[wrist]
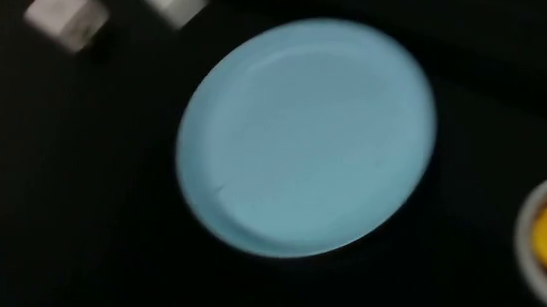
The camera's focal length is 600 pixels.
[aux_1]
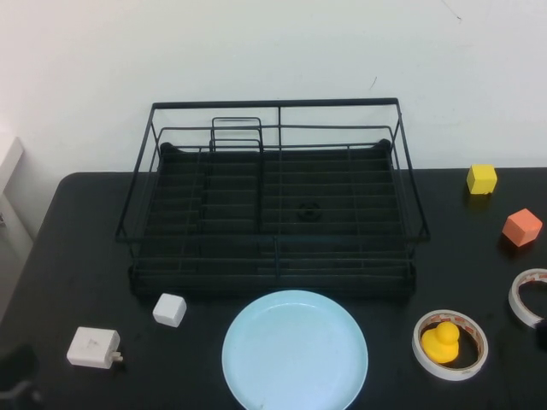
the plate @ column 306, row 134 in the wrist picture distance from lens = 443 millimetres.
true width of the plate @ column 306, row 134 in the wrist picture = 192 millimetres.
